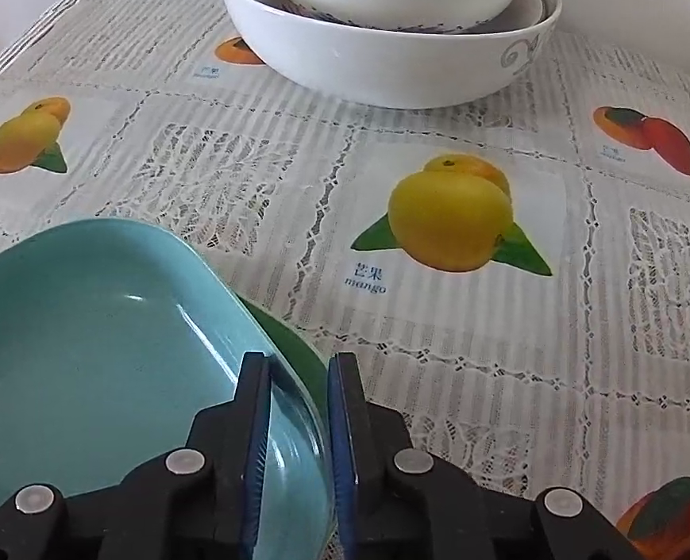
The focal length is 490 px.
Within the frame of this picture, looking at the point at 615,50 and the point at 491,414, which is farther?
the point at 615,50

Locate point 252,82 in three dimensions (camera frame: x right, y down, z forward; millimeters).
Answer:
(-53, -116, 267)

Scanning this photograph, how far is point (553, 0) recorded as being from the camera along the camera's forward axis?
0.222m

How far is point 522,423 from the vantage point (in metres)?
0.169

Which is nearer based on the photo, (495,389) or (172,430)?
(172,430)

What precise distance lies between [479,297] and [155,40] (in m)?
0.271

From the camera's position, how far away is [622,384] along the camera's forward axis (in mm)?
177

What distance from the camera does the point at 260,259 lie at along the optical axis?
0.200 meters

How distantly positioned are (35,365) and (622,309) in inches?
9.31

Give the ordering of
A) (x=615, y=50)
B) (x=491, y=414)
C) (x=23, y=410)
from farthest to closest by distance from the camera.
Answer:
(x=615, y=50), (x=491, y=414), (x=23, y=410)

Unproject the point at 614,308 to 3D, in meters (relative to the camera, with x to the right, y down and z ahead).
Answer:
(0.121, 0.015, 0.196)

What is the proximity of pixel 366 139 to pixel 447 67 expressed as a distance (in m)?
0.060

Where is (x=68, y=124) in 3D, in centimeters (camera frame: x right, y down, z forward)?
(-16.1, -9.0, 24.3)

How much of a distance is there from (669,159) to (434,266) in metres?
0.191

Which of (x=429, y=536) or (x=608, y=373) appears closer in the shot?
(x=429, y=536)

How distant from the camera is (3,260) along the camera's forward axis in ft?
0.463

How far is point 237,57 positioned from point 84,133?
0.352 ft

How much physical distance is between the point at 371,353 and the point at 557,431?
0.256 feet

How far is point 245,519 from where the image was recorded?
0.223 ft

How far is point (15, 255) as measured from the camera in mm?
143

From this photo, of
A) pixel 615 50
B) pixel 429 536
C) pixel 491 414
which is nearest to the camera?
pixel 429 536

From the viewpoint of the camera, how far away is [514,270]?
8.04 inches

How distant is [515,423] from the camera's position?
0.553 feet
